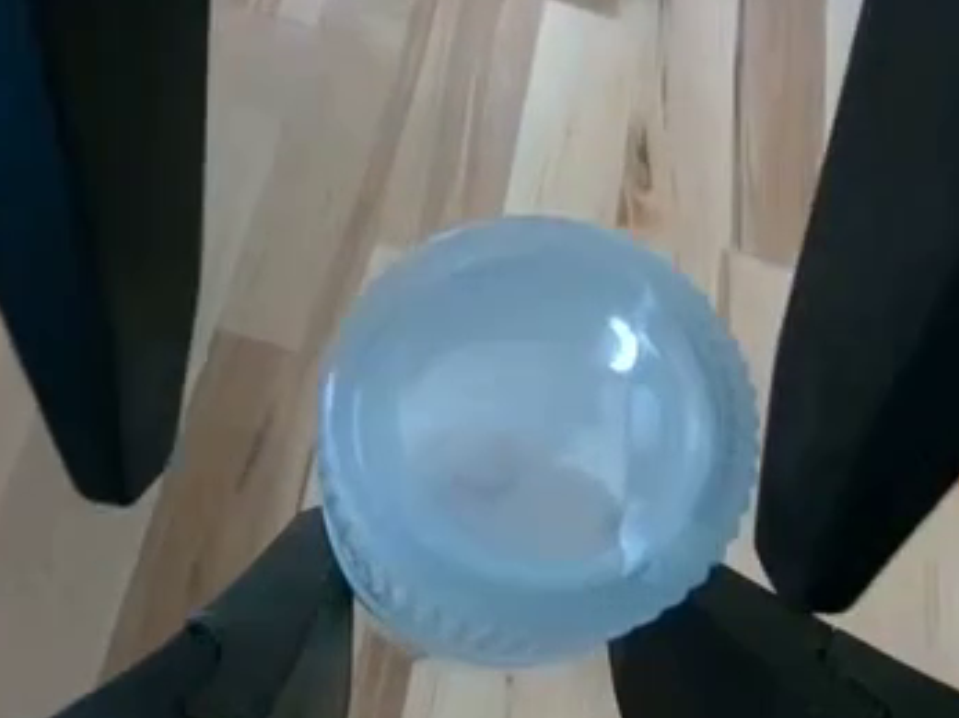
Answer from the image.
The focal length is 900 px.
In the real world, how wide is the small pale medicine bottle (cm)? Roughly 3.7 centimeters.
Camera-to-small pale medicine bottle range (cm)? Roughly 7.5 centimeters.
